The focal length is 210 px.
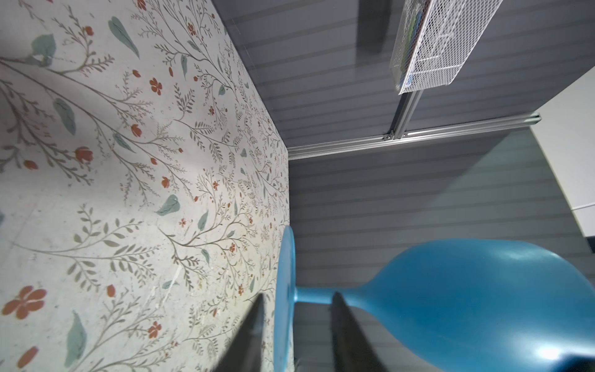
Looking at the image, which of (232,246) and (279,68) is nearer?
(232,246)

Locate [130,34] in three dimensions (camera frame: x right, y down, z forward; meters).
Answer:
(-0.167, -0.141, 0.208)

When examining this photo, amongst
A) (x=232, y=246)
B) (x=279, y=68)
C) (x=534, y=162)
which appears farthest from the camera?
(x=534, y=162)

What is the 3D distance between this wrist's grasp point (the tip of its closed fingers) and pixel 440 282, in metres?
0.082

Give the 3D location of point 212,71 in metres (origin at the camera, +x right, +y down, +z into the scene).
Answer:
(-0.144, -0.182, 0.353)

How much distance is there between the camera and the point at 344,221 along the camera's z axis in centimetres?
81.7

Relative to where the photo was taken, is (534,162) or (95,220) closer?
(95,220)

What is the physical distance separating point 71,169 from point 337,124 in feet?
2.431

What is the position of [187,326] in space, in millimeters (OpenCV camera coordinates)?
(-129, 152, 242)

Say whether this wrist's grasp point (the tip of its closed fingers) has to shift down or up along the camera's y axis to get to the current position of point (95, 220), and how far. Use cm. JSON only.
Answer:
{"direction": "up", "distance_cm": 2.6}

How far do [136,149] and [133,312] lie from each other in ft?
0.456

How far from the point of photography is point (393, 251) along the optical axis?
75.0 cm

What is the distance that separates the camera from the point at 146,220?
0.669 ft

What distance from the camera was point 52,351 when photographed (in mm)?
131

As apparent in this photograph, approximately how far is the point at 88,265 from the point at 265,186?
41.0cm

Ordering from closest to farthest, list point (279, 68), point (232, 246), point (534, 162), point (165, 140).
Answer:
point (165, 140) < point (232, 246) < point (279, 68) < point (534, 162)

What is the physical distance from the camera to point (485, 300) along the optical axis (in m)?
0.108

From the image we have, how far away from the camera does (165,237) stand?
22.6cm

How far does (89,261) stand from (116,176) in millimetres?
65

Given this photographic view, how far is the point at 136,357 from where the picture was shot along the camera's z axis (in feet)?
0.599

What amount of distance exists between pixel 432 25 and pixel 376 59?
20.9 cm

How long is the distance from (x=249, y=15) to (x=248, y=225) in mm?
412

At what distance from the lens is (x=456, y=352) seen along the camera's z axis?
105mm

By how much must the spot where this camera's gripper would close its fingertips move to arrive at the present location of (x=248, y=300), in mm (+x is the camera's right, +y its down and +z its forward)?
(-93, 153, 303)

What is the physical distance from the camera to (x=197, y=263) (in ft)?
0.883

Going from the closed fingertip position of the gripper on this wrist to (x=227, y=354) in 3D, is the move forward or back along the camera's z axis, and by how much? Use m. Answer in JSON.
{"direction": "back", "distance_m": 0.031}

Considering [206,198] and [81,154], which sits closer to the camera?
[81,154]
